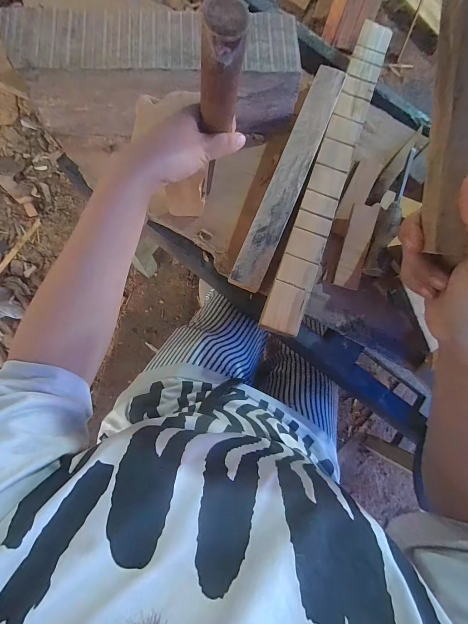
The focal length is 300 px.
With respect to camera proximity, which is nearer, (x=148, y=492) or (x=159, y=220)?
(x=148, y=492)

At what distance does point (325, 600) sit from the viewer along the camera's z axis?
0.610ft

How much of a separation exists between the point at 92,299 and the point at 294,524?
255 millimetres

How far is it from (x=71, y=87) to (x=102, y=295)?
1.197 ft

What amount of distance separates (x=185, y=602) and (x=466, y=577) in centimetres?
23.4

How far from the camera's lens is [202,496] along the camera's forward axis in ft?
0.70

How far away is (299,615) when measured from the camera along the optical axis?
0.17 meters

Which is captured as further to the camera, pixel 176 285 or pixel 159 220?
pixel 176 285

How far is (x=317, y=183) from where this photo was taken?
0.49m

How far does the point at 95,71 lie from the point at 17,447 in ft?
1.63

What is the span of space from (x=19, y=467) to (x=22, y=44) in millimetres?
553

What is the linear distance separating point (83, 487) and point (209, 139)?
0.31m

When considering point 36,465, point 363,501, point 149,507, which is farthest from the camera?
point 363,501

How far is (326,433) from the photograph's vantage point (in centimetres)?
51.7

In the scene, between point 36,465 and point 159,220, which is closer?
point 36,465

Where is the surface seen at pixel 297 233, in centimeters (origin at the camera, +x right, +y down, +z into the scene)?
(10.1, -12.6, 47.7)

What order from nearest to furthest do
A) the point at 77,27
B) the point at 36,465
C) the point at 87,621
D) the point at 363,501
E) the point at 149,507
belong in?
the point at 87,621 < the point at 149,507 < the point at 36,465 < the point at 77,27 < the point at 363,501

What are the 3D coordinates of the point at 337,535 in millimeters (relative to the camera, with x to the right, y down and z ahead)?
(74, 161, 222)

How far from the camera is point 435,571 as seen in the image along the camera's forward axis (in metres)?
0.26

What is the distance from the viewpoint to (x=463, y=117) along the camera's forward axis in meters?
0.17

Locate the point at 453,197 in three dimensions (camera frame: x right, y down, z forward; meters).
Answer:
(0.133, -0.070, 0.183)

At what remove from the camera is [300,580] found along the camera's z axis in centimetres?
18.8

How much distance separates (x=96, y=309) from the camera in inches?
11.54
